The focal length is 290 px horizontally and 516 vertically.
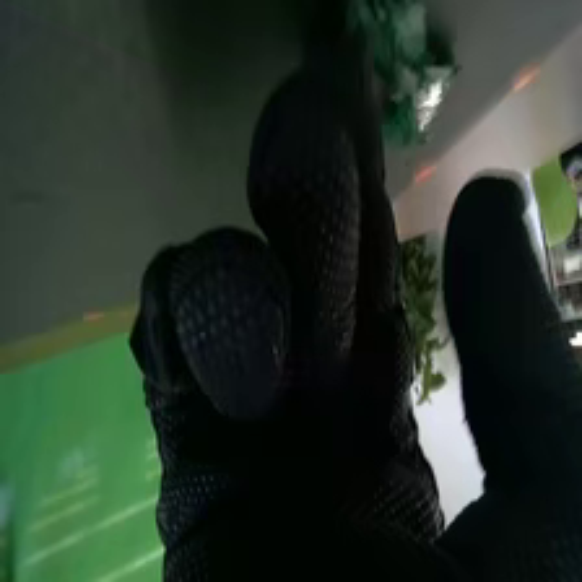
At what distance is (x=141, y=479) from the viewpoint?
113.1 cm

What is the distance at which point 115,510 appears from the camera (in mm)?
1104

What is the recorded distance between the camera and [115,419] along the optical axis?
112.4cm

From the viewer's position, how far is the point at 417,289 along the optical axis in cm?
259.0

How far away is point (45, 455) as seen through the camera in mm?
1083

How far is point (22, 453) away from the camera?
1073 millimetres

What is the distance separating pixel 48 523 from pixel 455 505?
3.000 m

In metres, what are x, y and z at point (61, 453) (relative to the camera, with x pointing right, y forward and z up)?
(-0.873, 1.090, -0.348)

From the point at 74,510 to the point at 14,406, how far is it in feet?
1.005

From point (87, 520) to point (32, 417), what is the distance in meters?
0.297

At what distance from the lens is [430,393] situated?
2704 mm

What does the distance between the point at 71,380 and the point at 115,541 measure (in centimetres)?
38.2

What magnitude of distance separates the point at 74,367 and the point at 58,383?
0.062 meters

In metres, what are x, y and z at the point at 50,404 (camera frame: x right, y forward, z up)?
(-0.915, 1.094, -0.244)

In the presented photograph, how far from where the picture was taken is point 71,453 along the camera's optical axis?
109.5cm

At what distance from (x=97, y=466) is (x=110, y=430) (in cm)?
8.6

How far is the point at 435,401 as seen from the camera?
9.111 feet

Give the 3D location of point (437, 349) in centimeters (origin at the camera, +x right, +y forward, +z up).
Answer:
(131.4, 266.9, -31.3)
